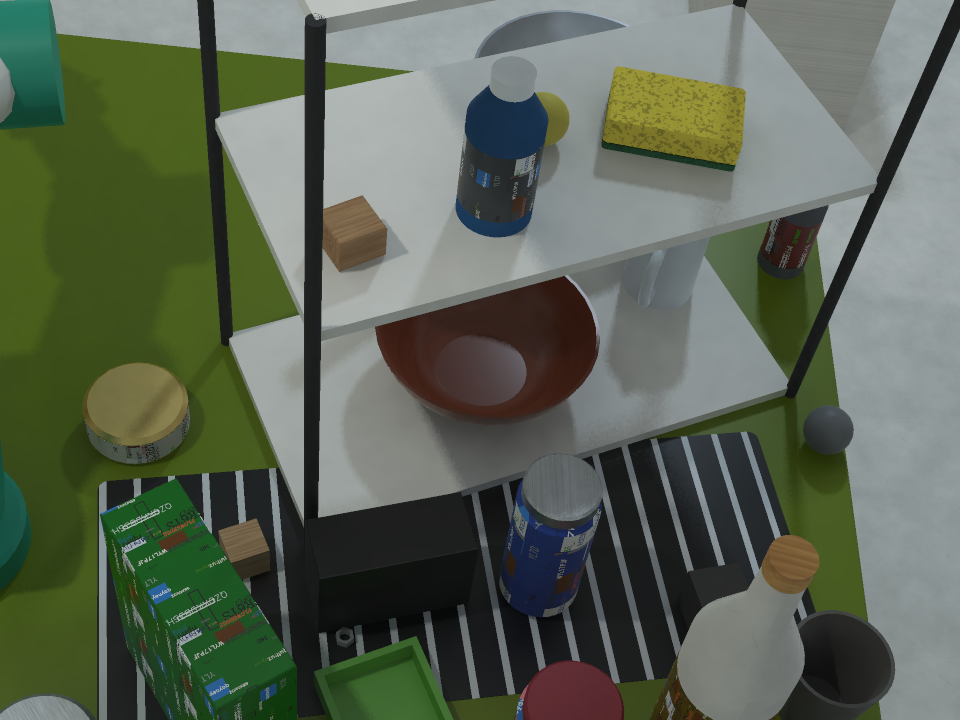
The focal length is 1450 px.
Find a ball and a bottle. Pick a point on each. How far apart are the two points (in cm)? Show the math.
Ball: at (828, 430), depth ≈ 123.8 cm
Bottle: at (502, 151), depth ≈ 95.7 cm
Offset across the image ≈ 34.5 cm
Depth offset = 123.8 - 95.7 = 28.1 cm
Distance = √(offset across the image² + depth offset²) = √(34.5² + 28.1²) = 44.5 cm
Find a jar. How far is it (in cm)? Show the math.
Pixel: (550, 534)
Edges: (510, 525), (590, 545)
Apparent span = √((590 - 510)² + (545 - 525)²) = 82 px
Real span ≈ 6.0 cm
Depth = focal length · real span / apparent span = 1450 · 6.0 / 82 = 106.1 cm
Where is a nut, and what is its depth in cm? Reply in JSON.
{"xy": [342, 632], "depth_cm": 111.4}
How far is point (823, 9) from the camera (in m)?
2.236
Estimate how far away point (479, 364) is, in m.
1.274
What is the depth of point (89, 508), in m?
1.164
